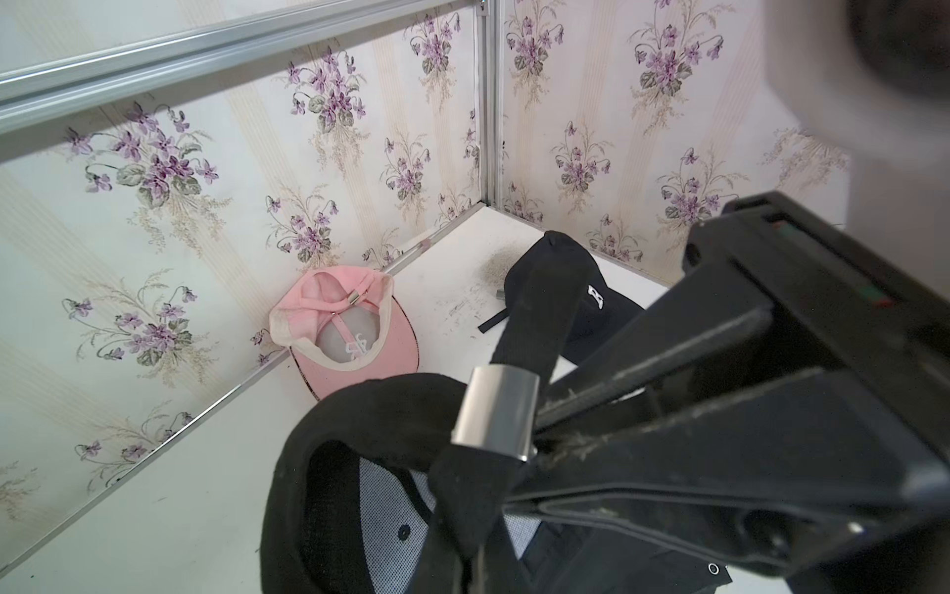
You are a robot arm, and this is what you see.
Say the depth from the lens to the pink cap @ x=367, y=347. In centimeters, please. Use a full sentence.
The depth of the pink cap @ x=367, y=347 is 54.4 centimeters.
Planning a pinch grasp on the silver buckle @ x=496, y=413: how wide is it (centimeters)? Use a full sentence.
For the silver buckle @ x=496, y=413, the width is 1.8 centimeters.
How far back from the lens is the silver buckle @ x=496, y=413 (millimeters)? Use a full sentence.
The silver buckle @ x=496, y=413 appears at a camera distance of 78 millimeters.
